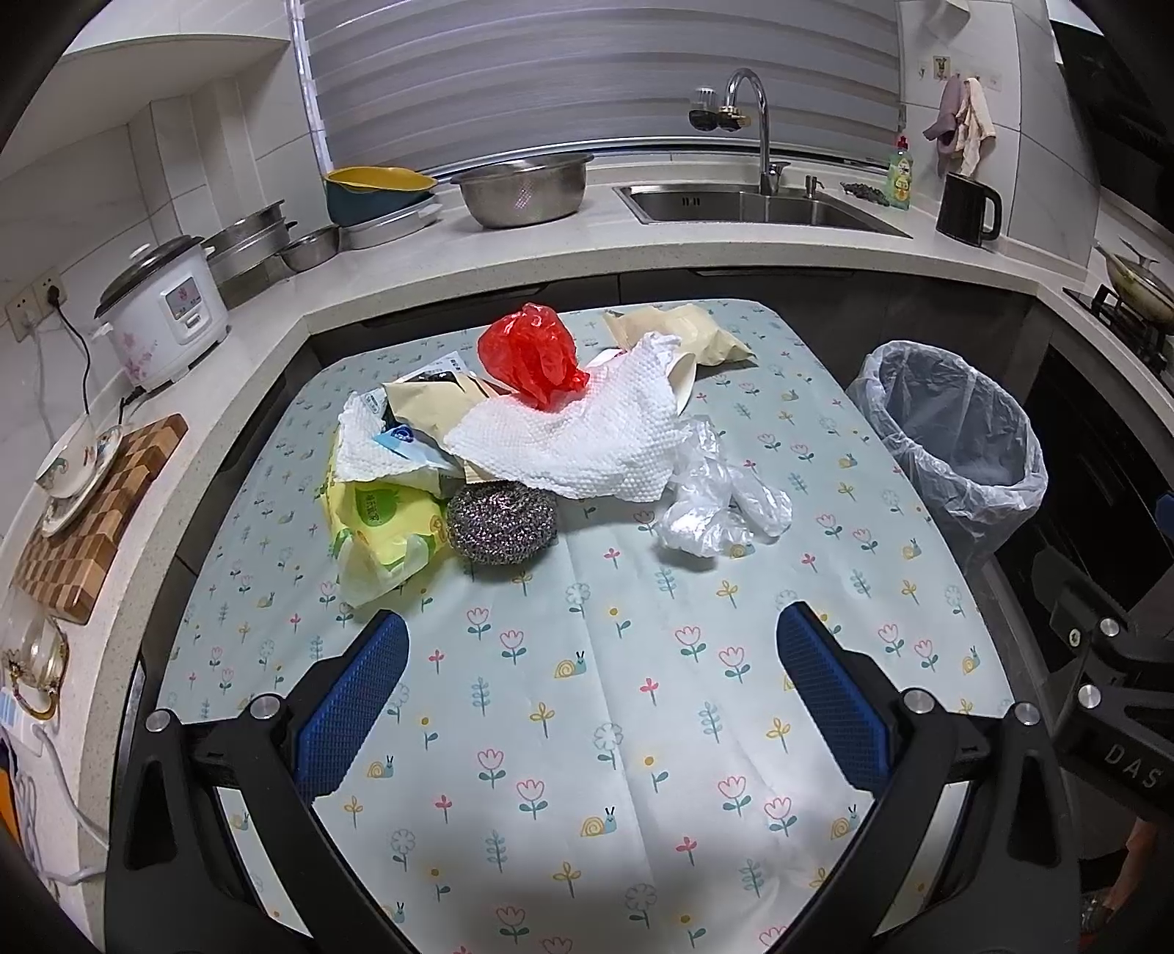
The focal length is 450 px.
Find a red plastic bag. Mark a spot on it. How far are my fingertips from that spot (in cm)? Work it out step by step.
Where the fingertips would meet: at (587, 593), depth ≈ 13.1 cm
Red plastic bag: at (533, 354), depth ≈ 32.4 cm
Ahead = object depth − fingertip depth = 32.4 − 13.1 = 19.3 cm
Right of the fingertips ≈ -4.1 cm
Down from the fingertips ≈ -12.4 cm
Total distance = √(ahead² + right² + down²) = √(19.3² + (-4.1)² + (-12.4)²) = 23.3 cm
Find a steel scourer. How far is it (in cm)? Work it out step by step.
Pixel: (503, 515)
Opposite edges: (447, 526), (556, 519)
Span in pixels = √((556 − 447)² + (526 − 519)²) = 109 px
Actual span ≈ 7.3 cm
Depth = focal length × actual span ÷ span in pixels = 450 × 7.3 ÷ 109 = 30.1 cm
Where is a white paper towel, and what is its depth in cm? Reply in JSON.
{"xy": [579, 434], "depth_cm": 32.3}
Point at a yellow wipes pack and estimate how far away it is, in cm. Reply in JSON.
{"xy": [382, 517], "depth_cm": 31.1}
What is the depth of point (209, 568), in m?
0.334
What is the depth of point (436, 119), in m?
0.831
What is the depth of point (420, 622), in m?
0.281
